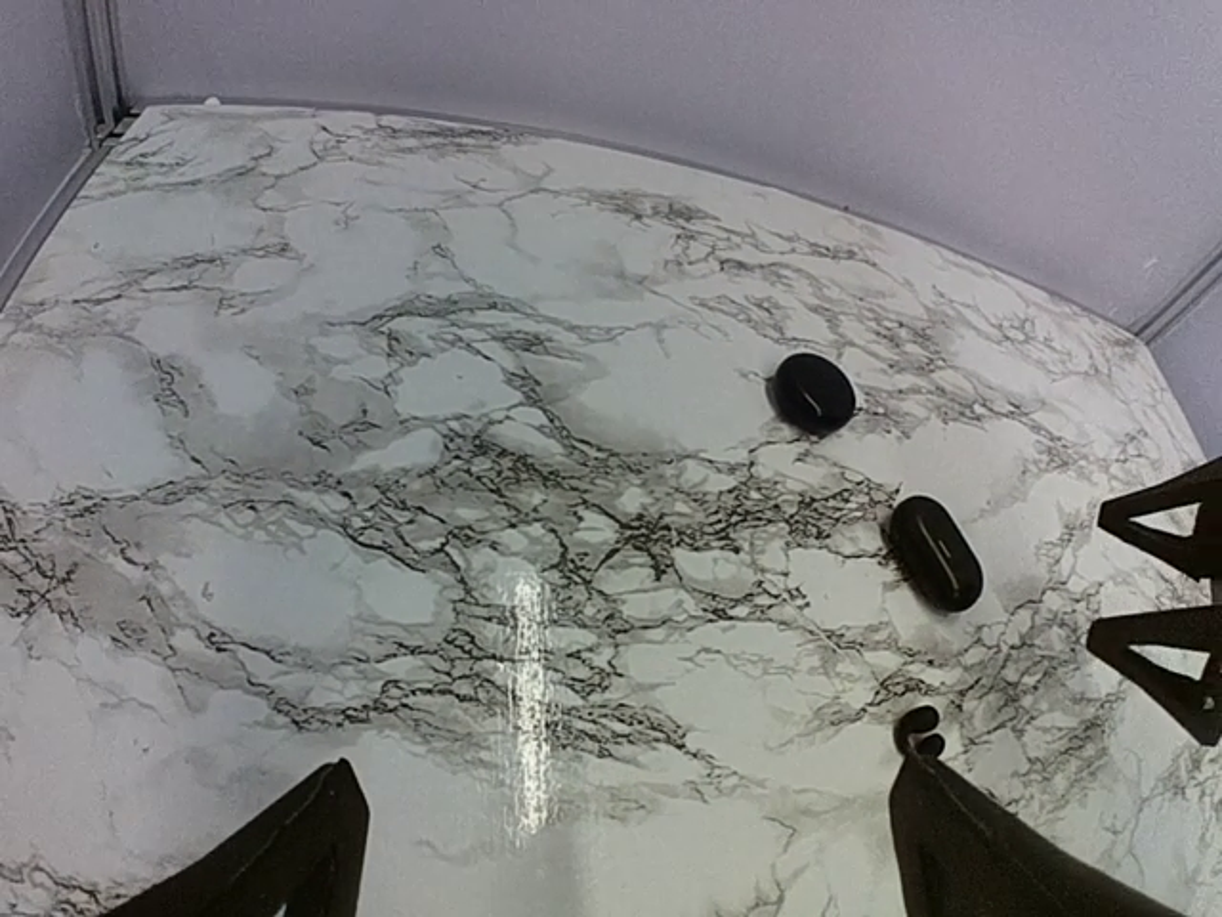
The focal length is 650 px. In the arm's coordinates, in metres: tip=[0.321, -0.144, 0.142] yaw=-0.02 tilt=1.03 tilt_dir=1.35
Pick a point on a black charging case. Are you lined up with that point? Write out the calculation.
Black charging case: at (930, 549)
Spot straight below the gripper: (509, 820)
Gap right in the picture ≈ 0.200 m
Gap up in the picture ≈ 0.123 m
Picture right, in the arm's axes = (cos(yaw), sin(yaw)) = (cos(-0.02), sin(-0.02)) = (1.000, -0.020)
Picture up, in the arm's axes = (-sin(yaw), cos(yaw)) = (0.020, 1.000)
Move = gap right × picture right + gap up × picture up = 0.200 × (1.000, -0.020) + 0.123 × (0.020, 1.000) = (0.202, 0.119) m
Goal = tip + move = (0.321, -0.144) + (0.202, 0.119) = (0.523, -0.025) m
Length of the move = √(0.202² + 0.119²) = 0.234 m
Lined up (within 0.02 m)? 0.234 ≥ 0.02, so no
